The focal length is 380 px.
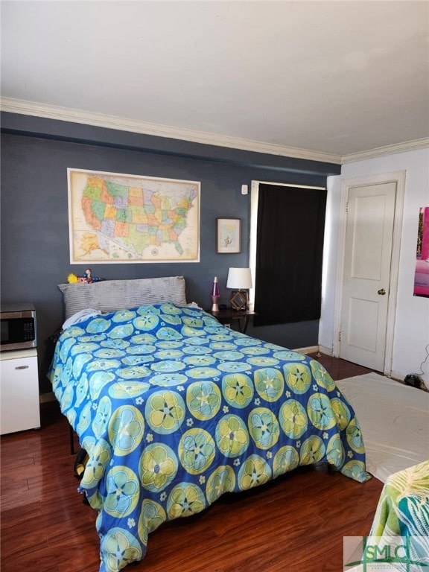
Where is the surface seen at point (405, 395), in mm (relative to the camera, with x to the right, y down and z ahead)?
(1866, 1073, 3709)

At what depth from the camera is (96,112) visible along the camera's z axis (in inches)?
126

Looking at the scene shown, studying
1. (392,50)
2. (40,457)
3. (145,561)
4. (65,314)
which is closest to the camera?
(145,561)

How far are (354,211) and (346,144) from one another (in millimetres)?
893

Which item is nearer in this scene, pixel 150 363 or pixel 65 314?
pixel 150 363

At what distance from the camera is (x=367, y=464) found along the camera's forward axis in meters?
2.58

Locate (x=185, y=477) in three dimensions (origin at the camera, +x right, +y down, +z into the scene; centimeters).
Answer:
(-14, 96, 191)

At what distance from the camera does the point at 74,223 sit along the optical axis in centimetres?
351

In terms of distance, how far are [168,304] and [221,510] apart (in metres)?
1.80

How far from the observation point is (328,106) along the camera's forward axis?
9.76 feet

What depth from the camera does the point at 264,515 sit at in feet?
6.86

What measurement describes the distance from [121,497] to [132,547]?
0.22 meters

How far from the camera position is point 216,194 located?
13.9ft

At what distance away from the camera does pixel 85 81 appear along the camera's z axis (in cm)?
258

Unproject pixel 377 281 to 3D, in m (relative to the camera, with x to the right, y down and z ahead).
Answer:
(1.90, -0.06, 4.41)

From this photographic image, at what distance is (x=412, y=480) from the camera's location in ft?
3.08

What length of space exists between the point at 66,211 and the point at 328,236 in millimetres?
3261

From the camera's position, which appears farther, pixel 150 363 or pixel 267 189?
pixel 267 189

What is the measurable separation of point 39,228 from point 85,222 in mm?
395

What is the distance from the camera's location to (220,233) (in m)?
4.28

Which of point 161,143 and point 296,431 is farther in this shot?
point 161,143

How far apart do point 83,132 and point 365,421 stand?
3.42m

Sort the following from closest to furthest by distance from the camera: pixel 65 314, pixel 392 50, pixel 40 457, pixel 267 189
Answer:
pixel 392 50
pixel 40 457
pixel 65 314
pixel 267 189
